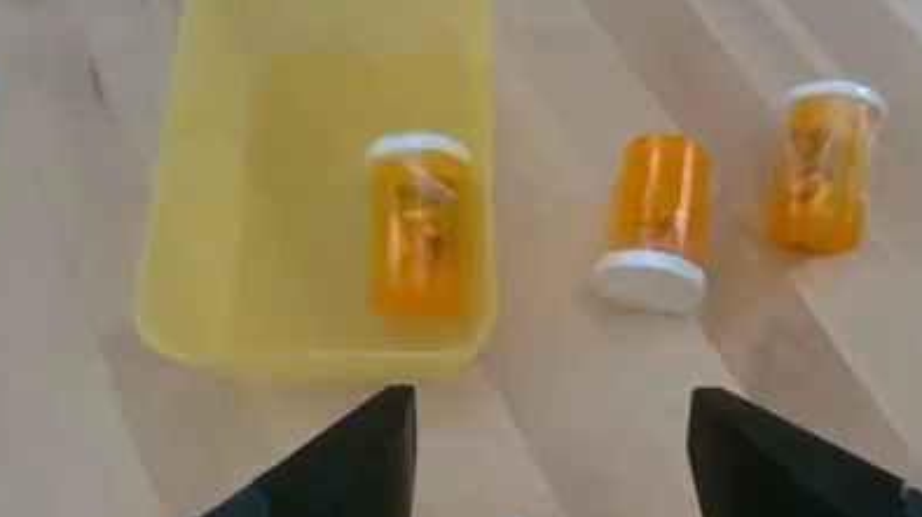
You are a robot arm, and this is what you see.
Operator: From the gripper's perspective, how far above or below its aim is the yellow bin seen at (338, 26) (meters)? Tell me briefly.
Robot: Approximately 0.046 m up.
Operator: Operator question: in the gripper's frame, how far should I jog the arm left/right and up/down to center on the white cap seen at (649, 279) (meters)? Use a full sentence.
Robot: It's 0.052 m right and 0.050 m down in the gripper's frame.
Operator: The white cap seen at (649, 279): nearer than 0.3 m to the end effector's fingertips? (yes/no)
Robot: yes
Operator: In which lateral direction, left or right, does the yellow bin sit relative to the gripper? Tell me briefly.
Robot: It's left for the yellow bin.
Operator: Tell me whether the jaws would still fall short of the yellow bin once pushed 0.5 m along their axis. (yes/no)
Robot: no
